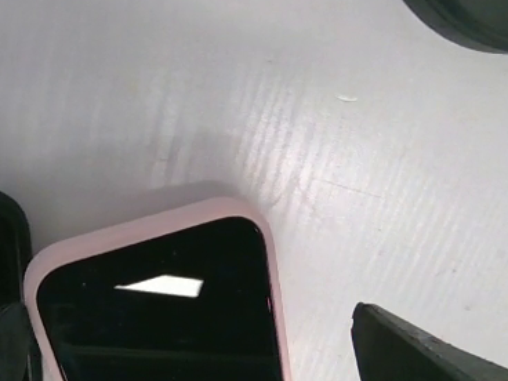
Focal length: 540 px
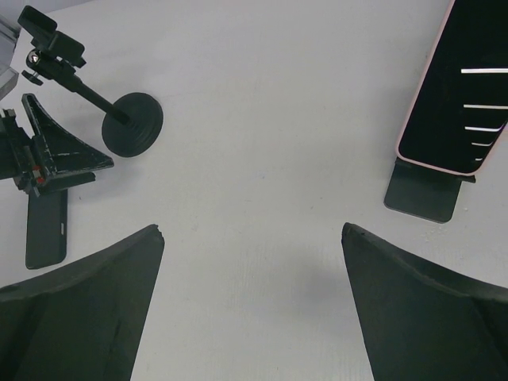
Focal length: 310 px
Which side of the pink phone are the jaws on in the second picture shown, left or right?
left
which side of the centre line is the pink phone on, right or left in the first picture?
left
